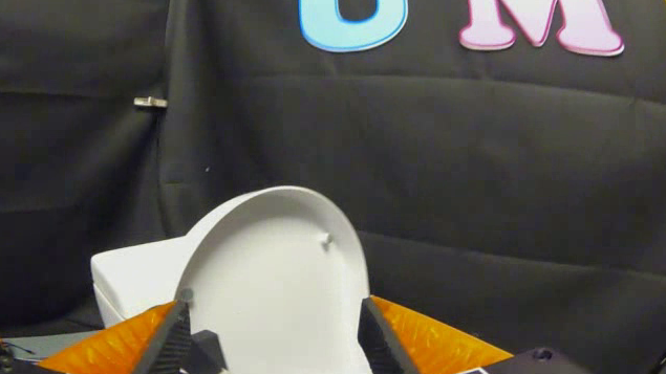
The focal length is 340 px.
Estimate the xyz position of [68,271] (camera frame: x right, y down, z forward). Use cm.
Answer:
(-76.8, 31.1, 77.3)

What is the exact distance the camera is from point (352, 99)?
770 millimetres

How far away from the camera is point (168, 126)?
1049mm

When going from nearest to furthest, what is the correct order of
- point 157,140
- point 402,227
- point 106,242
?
1. point 402,227
2. point 106,242
3. point 157,140

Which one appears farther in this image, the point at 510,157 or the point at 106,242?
the point at 106,242

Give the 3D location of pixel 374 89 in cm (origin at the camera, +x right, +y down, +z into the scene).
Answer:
(9.9, -24.7, 73.9)

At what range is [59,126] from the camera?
0.736 meters

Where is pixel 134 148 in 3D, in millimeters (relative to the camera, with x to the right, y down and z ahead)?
(-632, -139, 965)

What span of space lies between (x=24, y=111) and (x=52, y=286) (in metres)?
0.600

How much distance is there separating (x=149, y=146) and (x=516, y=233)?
3.576 feet

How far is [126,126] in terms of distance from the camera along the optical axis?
3.052ft

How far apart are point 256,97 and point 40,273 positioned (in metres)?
0.885

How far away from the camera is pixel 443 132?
67.4cm

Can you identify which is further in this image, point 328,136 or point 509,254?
point 328,136

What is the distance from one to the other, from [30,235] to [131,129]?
0.507m

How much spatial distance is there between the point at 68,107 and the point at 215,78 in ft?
1.582

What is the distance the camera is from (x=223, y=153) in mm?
1008

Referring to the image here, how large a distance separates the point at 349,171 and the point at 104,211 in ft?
2.448

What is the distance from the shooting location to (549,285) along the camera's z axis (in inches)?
22.75

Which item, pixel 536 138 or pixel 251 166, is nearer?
pixel 536 138

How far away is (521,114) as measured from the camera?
0.585 metres

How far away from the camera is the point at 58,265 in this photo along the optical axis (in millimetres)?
745

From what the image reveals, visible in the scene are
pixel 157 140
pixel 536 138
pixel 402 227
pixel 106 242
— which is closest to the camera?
pixel 536 138
